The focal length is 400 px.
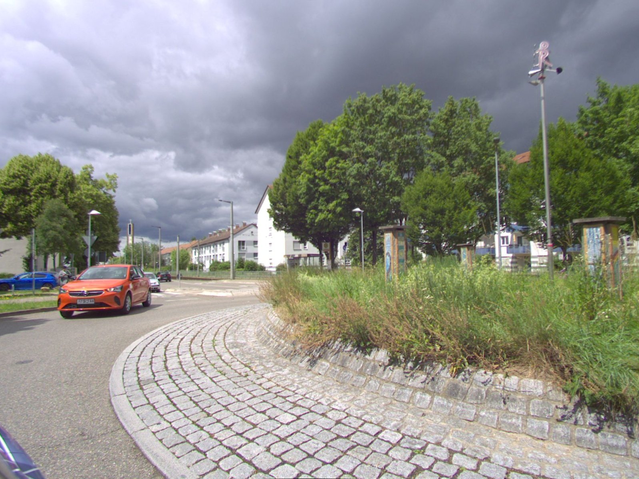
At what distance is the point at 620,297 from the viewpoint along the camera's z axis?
4.03 meters

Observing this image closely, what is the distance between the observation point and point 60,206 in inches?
1512

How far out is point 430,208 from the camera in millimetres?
22489

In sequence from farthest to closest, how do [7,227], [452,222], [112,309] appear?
[7,227], [452,222], [112,309]

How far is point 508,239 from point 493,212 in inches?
1151

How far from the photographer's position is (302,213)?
36.6m

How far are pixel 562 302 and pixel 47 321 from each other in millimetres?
9960

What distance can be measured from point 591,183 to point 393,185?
50.6 ft

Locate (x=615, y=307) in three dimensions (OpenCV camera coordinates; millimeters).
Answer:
(2840, 632, 3867)

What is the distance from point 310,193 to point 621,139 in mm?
21196

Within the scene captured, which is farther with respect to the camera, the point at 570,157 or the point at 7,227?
the point at 7,227

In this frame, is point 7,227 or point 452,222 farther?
point 7,227

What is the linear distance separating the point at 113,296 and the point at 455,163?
22.8 meters

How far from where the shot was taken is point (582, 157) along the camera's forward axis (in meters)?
20.5

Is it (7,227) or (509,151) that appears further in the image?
(7,227)

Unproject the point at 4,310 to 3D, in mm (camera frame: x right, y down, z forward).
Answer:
(-8961, 1970, 11218)

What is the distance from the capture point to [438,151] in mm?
31170

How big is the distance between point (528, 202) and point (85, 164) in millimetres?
60091

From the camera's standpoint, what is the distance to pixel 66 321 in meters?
8.99

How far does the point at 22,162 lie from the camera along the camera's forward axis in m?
40.5

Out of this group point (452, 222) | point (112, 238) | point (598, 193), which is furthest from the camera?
point (112, 238)

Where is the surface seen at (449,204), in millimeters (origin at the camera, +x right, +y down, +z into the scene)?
(7196, -1899, 22134)

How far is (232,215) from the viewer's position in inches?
1886
